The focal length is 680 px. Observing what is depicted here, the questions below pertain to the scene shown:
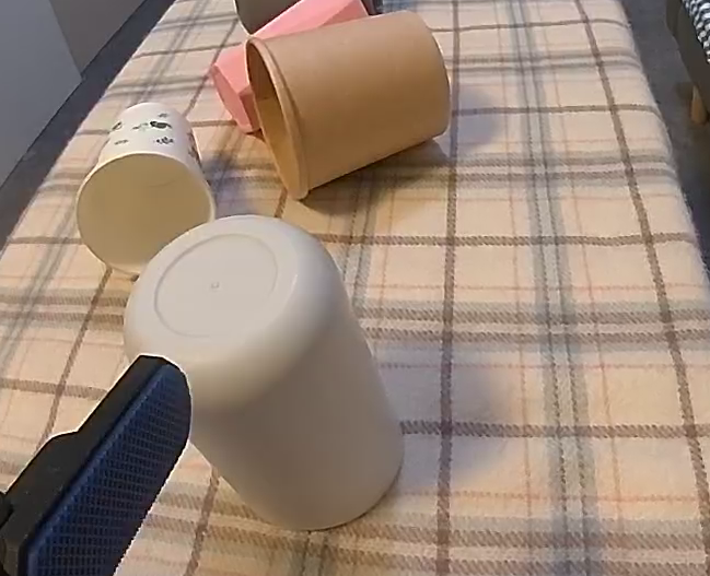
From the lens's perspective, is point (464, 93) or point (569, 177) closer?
point (569, 177)

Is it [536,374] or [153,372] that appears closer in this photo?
[153,372]

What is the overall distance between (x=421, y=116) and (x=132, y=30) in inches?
68.19

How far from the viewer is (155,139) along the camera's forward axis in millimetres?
321

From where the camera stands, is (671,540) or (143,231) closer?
(671,540)

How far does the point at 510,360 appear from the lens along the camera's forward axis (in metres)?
0.27

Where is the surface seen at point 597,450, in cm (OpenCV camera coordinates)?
(8.7, 6.3, 23.4)

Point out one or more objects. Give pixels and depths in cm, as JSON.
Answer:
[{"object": "tabletop", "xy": [561, 313], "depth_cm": 27.7}, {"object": "white cup", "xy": [266, 367], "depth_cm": 17.6}]

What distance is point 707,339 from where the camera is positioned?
250mm

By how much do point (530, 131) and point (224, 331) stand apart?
0.24 m

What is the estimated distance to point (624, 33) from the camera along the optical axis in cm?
40.6

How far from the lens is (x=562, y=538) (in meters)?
0.22

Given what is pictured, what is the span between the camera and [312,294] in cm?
18.4

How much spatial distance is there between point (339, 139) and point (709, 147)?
2.953 ft

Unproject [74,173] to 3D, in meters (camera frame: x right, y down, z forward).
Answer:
(-0.190, -0.069, 0.422)

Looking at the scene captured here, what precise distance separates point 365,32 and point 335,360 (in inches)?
7.66

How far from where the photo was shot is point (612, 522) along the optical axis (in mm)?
215

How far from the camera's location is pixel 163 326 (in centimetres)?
18.4
